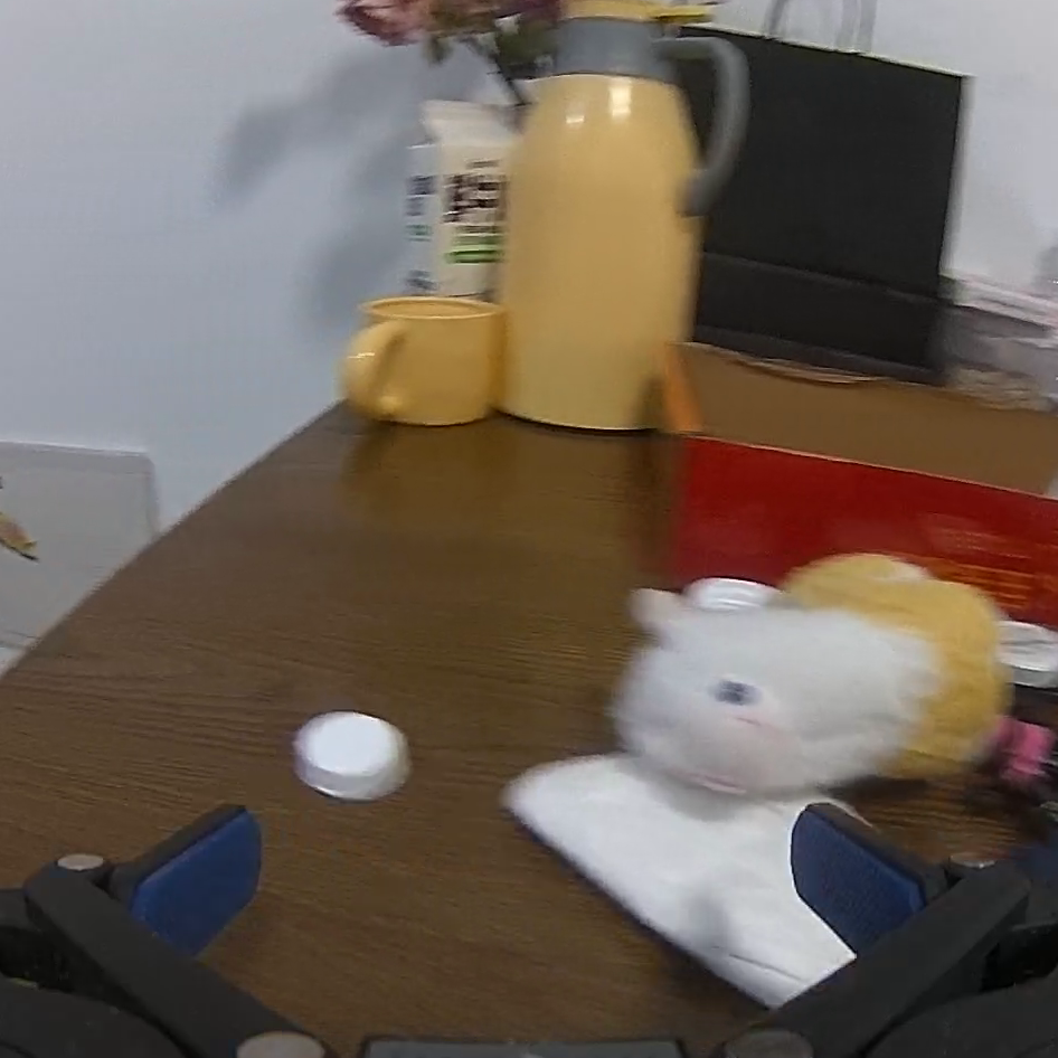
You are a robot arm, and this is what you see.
Regardless of distance from the camera, which is larger, the white cap at pixel [355, 758] or the yellow mug at pixel [423, 360]?
the yellow mug

Which horizontal direction does the yellow mug at pixel [423, 360] take toward the plush hamster at pixel [882, 678] in this image, right or left?
right

What horizontal direction, left or right, takes the plush hamster at pixel [882, 678] to the white cap at pixel [355, 758] in this picture?
left

For the yellow mug at pixel [423, 360] to reach the white cap at pixel [355, 758], which depth direction relative to the camera is needed: farther or closer?
closer

Relative to the camera, is the plush hamster at pixel [882, 678] closer or farther than the yellow mug at pixel [423, 360]?
closer

Tell me whether the white cap at pixel [355, 758] needs to go down or up in the image to reach the yellow mug at pixel [423, 360].
up

Image-space vertical direction of the yellow mug at pixel [423, 360] relative to the plush hamster at pixel [882, 678]: up or down?
up

